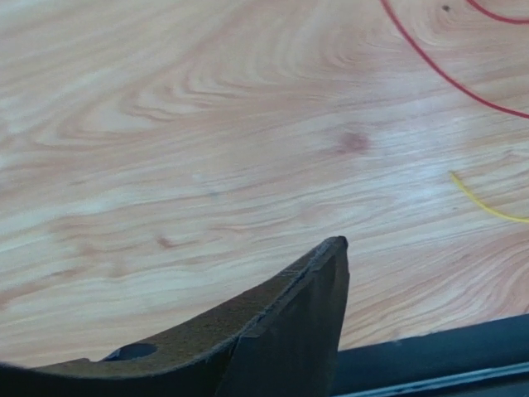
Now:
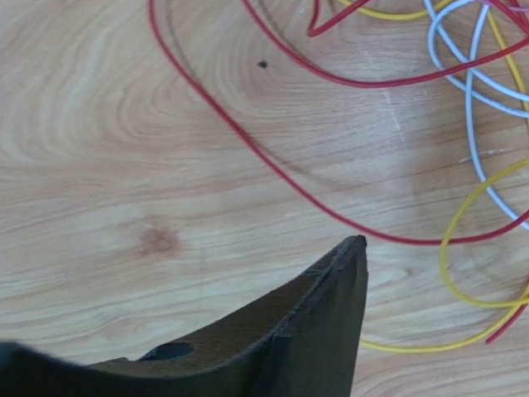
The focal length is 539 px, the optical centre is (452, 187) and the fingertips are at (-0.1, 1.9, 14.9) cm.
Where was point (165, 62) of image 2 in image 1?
[376, 6]
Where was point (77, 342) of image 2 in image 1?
[278, 226]
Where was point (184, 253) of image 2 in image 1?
[371, 151]
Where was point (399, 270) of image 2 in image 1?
out of view
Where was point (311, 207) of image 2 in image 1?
[473, 113]
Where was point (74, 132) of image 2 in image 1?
[300, 60]
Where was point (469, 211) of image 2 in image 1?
out of view
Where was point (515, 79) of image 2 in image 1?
out of view
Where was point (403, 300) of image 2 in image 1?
out of view
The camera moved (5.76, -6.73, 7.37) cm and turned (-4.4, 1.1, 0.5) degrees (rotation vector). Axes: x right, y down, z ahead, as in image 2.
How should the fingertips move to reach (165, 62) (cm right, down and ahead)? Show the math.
In image 1: (376, 6)
Lens distortion: small
Without the rotation = (376, 6) rotated by (4.4, -1.1, -0.5) degrees = (361, -41)
Disparity in x = 361 - 165 = 196 px
Pixels from centre = 361 - 452 = -91 px
Depth = (focal length * move right - pixels from centre * move ahead) / disparity = (539 * 5.76 - (-91) * 7.37) / 196 = (3104.64 - (-670.67)) / 196 = 3775.31 / 196 = 19.3 cm
Right of the camera ≈ -10.5 cm
Down from the camera ≈ -4.5 cm
From the fingertips = (right, down, depth) - fingertips = (-10.5, -4.5, 19.3) - (-0.1, 1.9, 14.9) = (-10.4, -6.4, 4.4) cm
Between the fingers? no
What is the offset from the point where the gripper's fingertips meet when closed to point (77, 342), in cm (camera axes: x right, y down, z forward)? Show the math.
In image 1: (278, 226)
Lens distortion: small
Without the rotation = (278, 226) rotated by (4.4, -1.1, -0.5) degrees = (267, 186)
Disparity in x = 267 - 77 = 190 px
Pixels from centre = 267 - 452 = -185 px
Depth = (focal length * move right - pixels from centre * move ahead) / disparity = (539 * 5.76 - (-185) * 7.37) / 190 = (3104.64 - (-1363.45)) / 190 = 4468.09 / 190 = 23.5 cm
Right of the camera ≈ -16.6 cm
Down from the camera ≈ 6.9 cm
From the fingertips = (right, down, depth) - fingertips = (-16.6, 6.9, 23.5) - (-0.1, 1.9, 14.9) = (-16.5, 5.0, 8.6) cm
Between the fingers? no
